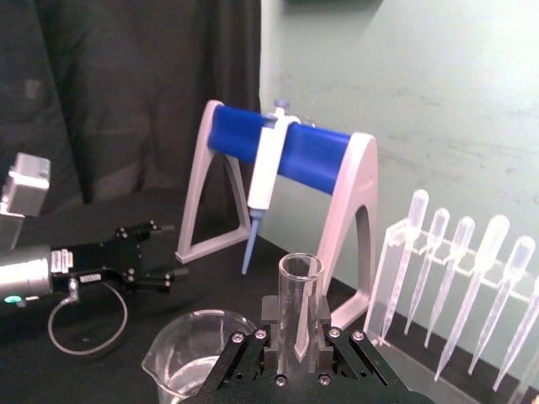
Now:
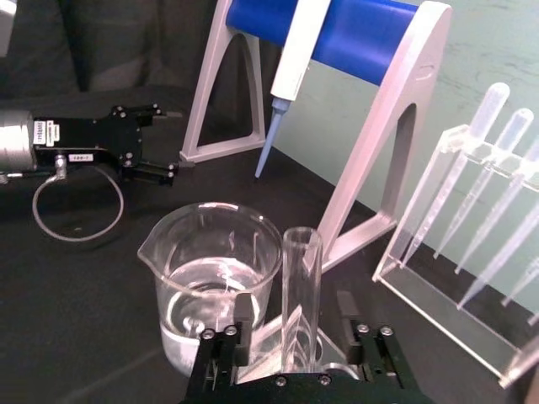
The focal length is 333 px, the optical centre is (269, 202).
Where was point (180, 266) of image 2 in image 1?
[179, 369]
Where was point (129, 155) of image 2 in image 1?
[131, 271]
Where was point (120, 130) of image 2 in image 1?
[123, 248]
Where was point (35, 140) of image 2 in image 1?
[53, 269]
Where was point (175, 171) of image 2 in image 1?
[171, 280]
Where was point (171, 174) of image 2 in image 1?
[168, 283]
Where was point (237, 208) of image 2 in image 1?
[223, 313]
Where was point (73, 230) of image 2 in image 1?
[82, 341]
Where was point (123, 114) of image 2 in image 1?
[125, 235]
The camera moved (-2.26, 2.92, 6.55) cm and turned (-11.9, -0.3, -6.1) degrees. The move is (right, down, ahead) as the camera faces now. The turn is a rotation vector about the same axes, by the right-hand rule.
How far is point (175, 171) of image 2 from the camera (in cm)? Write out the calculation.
In image 1: (171, 280)
Lens distortion: small
Without the rotation = (171, 280) rotated by (11.9, 0.3, 6.1) degrees = (171, 199)
Disparity in y = 199 - 171 = 28 px
Pixels from centre = 199 - 202 = -3 px
Depth = (focal length * move down - pixels from centre * move ahead) / disparity = (333 * 2.92 - (-3) * 6.55) / 28 = (972.36 - (-19.65)) / 28 = 992.01 / 28 = 35.4 cm
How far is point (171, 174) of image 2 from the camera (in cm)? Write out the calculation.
In image 1: (168, 283)
Lens distortion: small
Without the rotation = (168, 283) rotated by (11.9, 0.3, 6.1) degrees = (168, 202)
Disparity in y = 202 - 174 = 28 px
Pixels from centre = 202 - 202 = 0 px
Depth = (focal length * move down - pixels from centre * move ahead) / disparity = (333 * 2.92 - 0 * 6.55) / 28 = (972.36 - 0) / 28 = 972.36 / 28 = 34.7 cm
